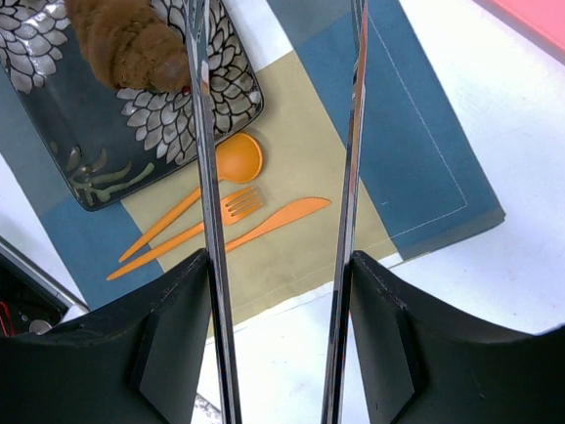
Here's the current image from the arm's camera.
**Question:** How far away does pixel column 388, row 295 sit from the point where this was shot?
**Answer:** about 0.095 m

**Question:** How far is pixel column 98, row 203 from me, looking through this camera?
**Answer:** about 0.324 m

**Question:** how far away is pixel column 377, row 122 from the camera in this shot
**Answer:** about 0.287 m

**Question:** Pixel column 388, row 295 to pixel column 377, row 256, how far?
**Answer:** about 0.219 m

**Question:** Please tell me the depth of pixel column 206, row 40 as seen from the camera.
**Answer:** about 0.285 m

